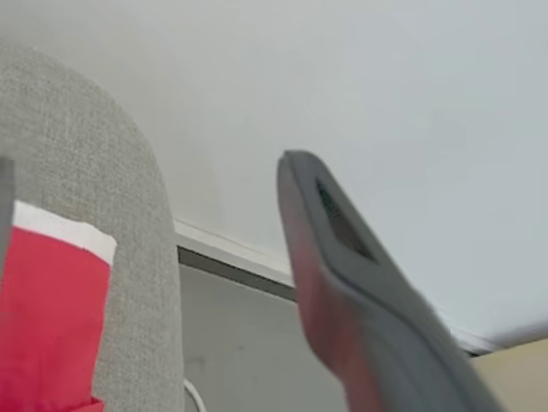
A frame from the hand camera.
d(the spot at 421,52, the spot at 462,319) (cm): 44
closer to viewer the spot at 421,52 vs the spot at 85,132: spot at 85,132
distance from camera to the spot at 443,374 (cm): 8
the spot at 545,243 distance from viewpoint (cm): 69
the spot at 462,319 vs the spot at 357,6 farther: spot at 462,319
the spot at 241,155 depth from viewpoint (cm): 53
the spot at 85,132 ↔ the spot at 545,243 distance (cm): 52
